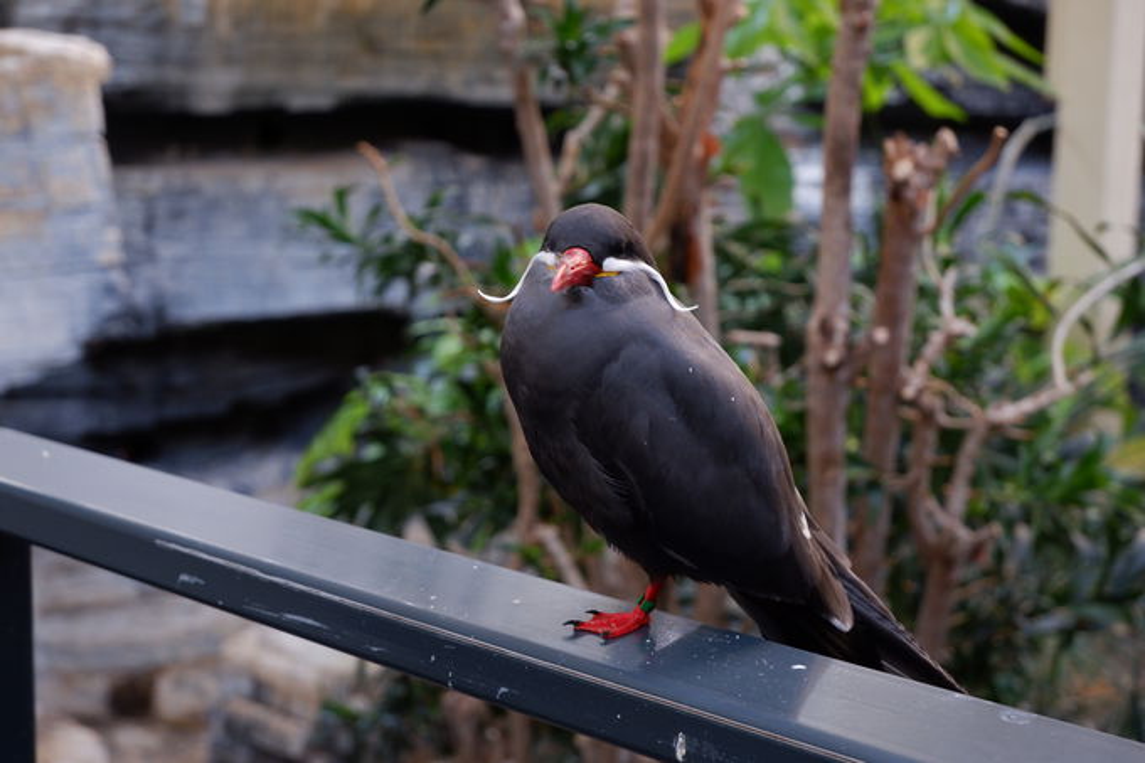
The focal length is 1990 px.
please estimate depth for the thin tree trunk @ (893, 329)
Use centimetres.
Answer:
141.3cm
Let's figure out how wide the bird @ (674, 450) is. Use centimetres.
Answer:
14.1cm
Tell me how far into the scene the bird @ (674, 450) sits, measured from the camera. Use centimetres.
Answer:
93.3cm
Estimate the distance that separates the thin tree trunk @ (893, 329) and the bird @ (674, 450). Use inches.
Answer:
20.4in
